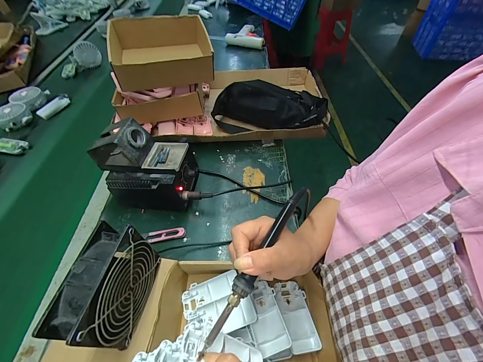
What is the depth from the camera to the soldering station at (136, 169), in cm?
45.7
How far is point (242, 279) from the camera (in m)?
0.251
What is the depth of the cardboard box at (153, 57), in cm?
56.1
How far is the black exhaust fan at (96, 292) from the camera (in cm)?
28.5
